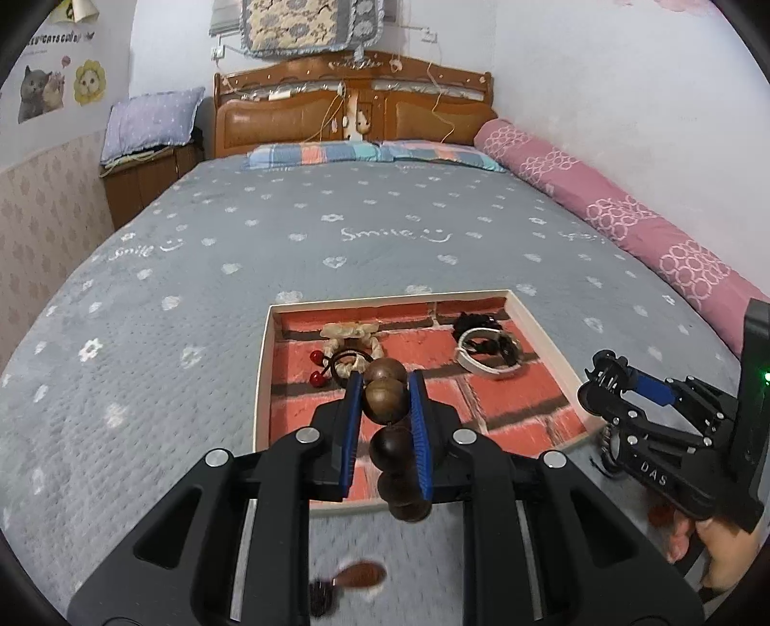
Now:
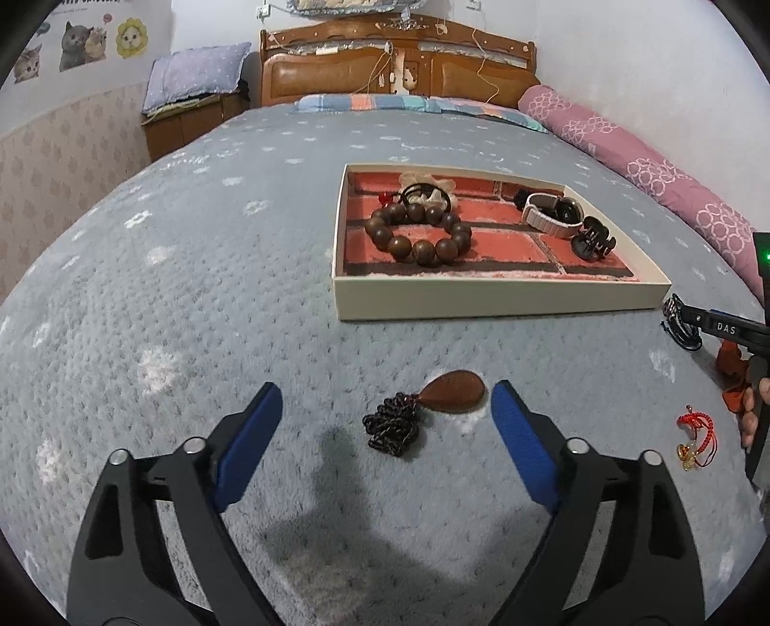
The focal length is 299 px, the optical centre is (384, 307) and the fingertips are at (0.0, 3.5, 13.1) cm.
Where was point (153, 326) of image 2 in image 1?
[131, 506]
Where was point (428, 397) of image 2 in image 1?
[338, 582]
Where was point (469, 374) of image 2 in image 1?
[372, 565]
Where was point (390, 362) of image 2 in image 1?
[309, 552]
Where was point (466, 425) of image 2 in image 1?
[368, 596]
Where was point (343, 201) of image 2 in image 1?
[266, 363]
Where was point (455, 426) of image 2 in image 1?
[360, 597]
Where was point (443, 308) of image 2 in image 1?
[351, 510]
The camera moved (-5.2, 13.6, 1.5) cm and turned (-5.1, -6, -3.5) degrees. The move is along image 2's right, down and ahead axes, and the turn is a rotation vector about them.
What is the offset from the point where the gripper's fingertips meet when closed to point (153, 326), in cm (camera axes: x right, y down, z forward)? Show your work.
Match in image 1: (131, 506)
Lens distortion: too large to triangulate
Estimated depth ≈ 17.0 cm
Right of the camera ≈ -17.0 cm
Down from the camera ≈ 1.4 cm
From the fingertips = (right, down, depth) - fingertips = (-17.0, 1.4, 17.0) - (0.0, 3.5, 13.1) = (-17.0, -2.1, 3.9) cm
Between the fingers? no
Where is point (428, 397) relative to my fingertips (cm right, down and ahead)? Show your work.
Match in image 1: (338, 582)
Lens distortion: too large to triangulate
Estimated depth ≈ 14.7 cm
Right of the camera ≈ 2.2 cm
Down from the camera ≈ 4.6 cm
From the fingertips = (right, down, depth) - fingertips = (2.2, 4.6, 14.7) - (0.0, 3.5, 13.1) = (2.2, 1.1, 1.6) cm
Between the fingers? maybe
